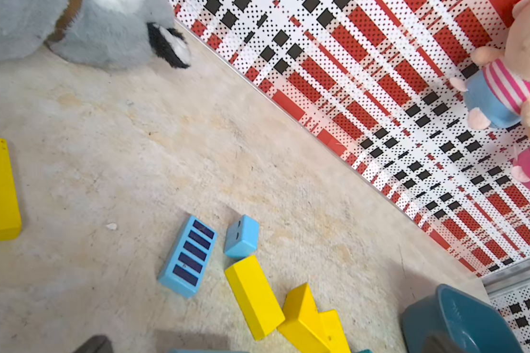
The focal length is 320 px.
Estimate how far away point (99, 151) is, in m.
0.27
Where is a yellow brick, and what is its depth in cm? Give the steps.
Position in the image: (304, 330)
Endpoints: (279, 330), (319, 316)
Span in pixels = √((319 − 279)² + (330 − 316)²) = 42 px
Actual span ≈ 3.9 cm
Distance from the camera = focal length × actual span / span in pixels = 320 × 3.9 / 42 = 29.7 cm
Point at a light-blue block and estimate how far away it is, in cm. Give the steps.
Position in the image: (186, 266)
Endpoints: (174, 291), (206, 226)
Span in pixels = √((206 − 174)² + (291 − 226)²) = 72 px
Actual span ≈ 5.7 cm
Distance from the camera = focal length × actual span / span in pixels = 320 × 5.7 / 72 = 25.3 cm
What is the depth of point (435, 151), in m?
0.64
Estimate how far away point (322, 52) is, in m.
0.53
